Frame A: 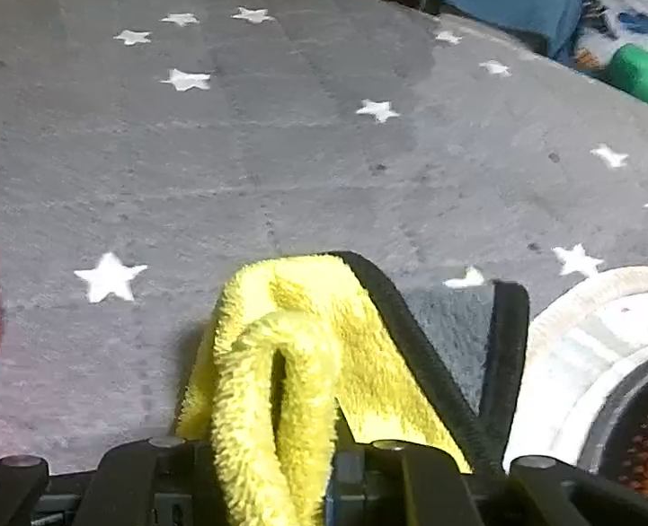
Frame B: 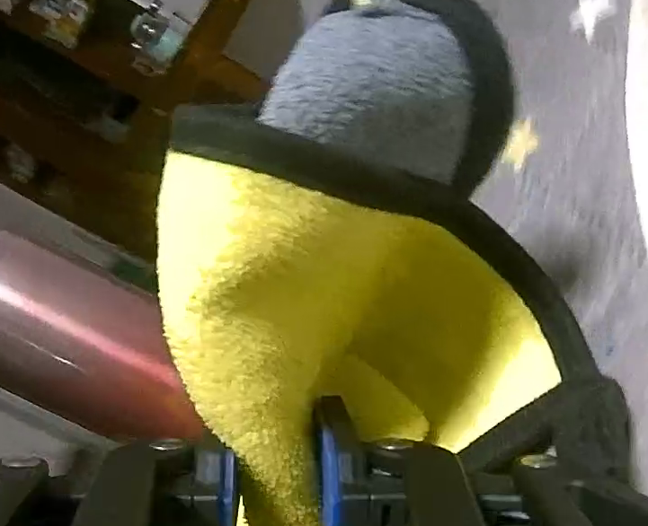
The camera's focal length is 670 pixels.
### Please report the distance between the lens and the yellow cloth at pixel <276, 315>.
12.4 cm.

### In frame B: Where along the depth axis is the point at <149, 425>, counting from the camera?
28.3 cm.

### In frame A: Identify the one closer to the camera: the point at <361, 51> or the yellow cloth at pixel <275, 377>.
The yellow cloth at pixel <275, 377>.

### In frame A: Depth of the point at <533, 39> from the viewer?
122.6 cm.

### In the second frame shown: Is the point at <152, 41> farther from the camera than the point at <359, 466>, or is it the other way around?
The point at <152, 41>.

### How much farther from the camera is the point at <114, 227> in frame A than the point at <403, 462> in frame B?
14.3 cm.

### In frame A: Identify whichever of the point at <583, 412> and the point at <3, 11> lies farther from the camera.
The point at <3, 11>.

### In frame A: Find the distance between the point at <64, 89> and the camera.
32.2 cm.

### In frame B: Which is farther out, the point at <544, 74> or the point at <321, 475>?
The point at <544, 74>.

